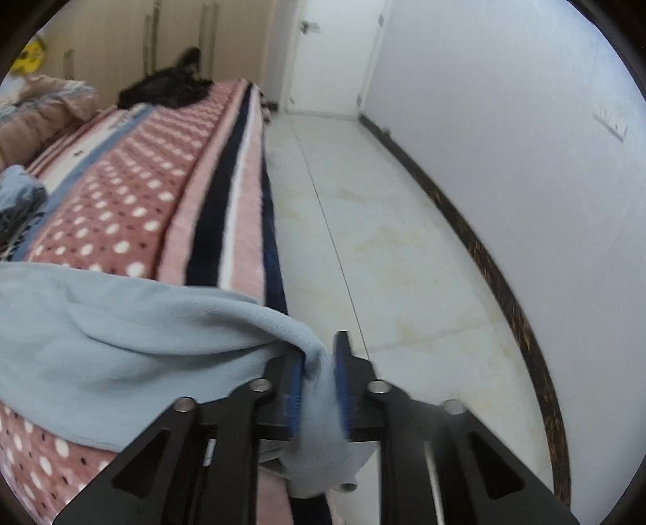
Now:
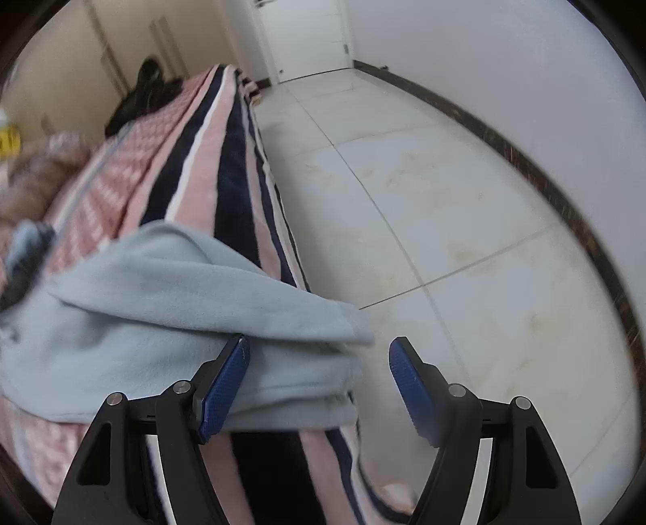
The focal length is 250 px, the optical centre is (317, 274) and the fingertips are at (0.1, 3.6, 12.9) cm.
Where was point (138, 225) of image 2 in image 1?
[184, 272]
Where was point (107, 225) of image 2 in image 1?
[138, 247]
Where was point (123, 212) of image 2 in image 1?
[160, 242]
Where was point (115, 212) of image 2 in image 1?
[146, 234]
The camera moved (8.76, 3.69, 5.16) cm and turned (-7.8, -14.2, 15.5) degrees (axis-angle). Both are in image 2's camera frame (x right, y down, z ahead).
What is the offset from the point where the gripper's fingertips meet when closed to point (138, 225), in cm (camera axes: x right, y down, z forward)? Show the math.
Match in image 1: (184, 272)
Lens distortion: too large to triangulate
Depth by eye ≈ 17.2 cm
Right of the camera ≈ -15.5 cm
Down from the camera ≈ -4.3 cm
Offset = (right, down, depth) - fingertips = (-15.5, -4.3, 17.2) - (0.1, 3.6, 12.9) = (-15.6, -7.9, 4.3) cm
Is that point where the fingertips would close? no
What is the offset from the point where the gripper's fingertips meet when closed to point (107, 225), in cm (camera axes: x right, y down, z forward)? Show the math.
Match in image 1: (138, 247)
Lens distortion: too large to triangulate
Depth by eye ≈ 19.1 cm
Right of the camera ≈ -22.4 cm
Down from the camera ≈ -5.2 cm
Offset = (right, down, depth) - fingertips = (-22.4, -5.2, 19.1) - (0.1, 3.6, 12.9) = (-22.5, -8.8, 6.2) cm
Is that point where the fingertips would close? no
